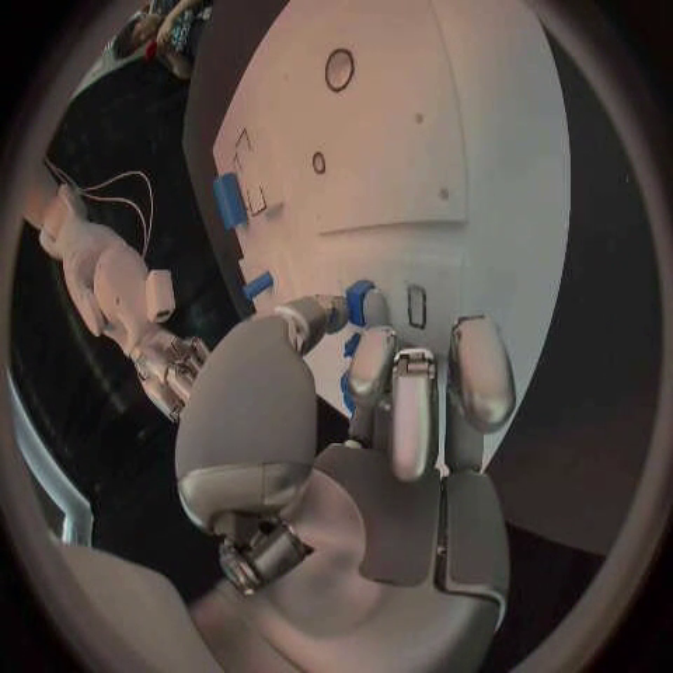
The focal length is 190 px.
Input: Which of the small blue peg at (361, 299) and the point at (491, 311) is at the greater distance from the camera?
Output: The small blue peg at (361, 299) is the more distant one.
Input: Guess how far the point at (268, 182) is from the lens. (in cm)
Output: Maybe 14.5 cm.
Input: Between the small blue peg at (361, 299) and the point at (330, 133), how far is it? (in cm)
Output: I'd say 8.9 cm.
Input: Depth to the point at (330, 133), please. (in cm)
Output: Its depth is about 9.2 cm.
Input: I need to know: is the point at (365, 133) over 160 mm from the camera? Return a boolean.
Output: false
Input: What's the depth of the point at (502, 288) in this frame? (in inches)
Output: Close to 2.9 in.
